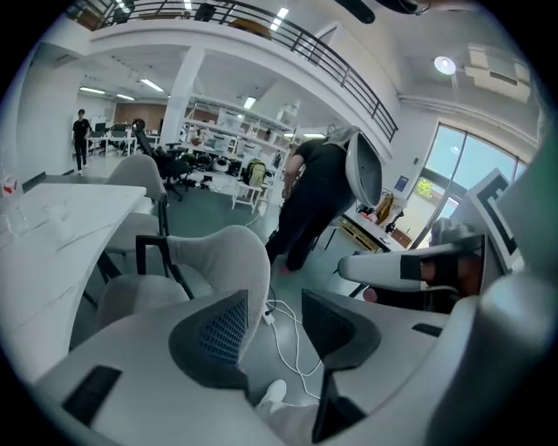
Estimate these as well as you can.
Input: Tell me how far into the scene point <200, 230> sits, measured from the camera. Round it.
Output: 136 cm
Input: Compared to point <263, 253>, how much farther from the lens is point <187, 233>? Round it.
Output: 97 cm
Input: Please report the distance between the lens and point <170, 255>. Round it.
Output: 40 cm
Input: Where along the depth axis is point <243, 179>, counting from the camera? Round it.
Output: 194 cm
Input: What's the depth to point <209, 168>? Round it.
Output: 218 cm
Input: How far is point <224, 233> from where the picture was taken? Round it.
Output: 36 cm
